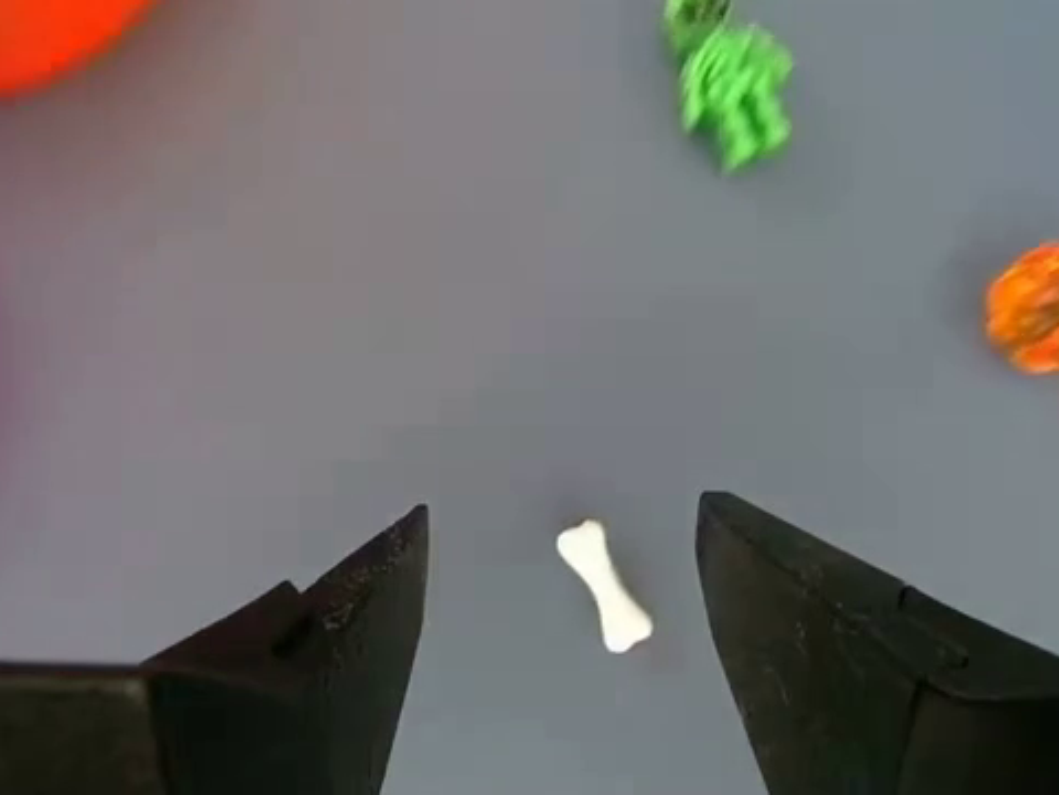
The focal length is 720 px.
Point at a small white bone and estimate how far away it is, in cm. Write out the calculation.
Position in the image: (605, 590)
Opposite edges: (574, 523), (634, 644)
Span in pixels = sqrt((634 - 574)^2 + (644 - 523)^2) = 135 px
Actual span: about 2.6 cm
Depth = focal length * actual span / span in pixels = 720 * 2.6 / 135 = 13.9 cm
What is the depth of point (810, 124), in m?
0.138
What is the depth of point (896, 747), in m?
0.061
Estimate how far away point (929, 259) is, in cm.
13.6
